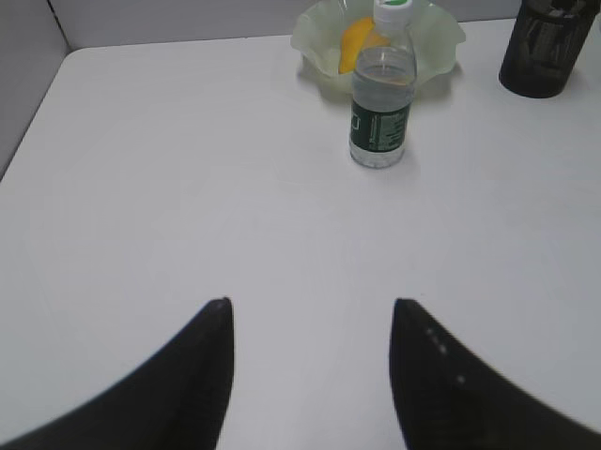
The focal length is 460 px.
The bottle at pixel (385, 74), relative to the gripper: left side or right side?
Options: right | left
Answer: right
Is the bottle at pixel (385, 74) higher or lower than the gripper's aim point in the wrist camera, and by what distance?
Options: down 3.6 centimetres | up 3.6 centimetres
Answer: up 3.6 centimetres
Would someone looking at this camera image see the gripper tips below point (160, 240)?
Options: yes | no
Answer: yes
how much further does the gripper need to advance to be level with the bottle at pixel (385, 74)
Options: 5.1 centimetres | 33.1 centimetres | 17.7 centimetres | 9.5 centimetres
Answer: 33.1 centimetres
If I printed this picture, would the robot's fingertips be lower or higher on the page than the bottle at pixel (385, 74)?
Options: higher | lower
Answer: lower
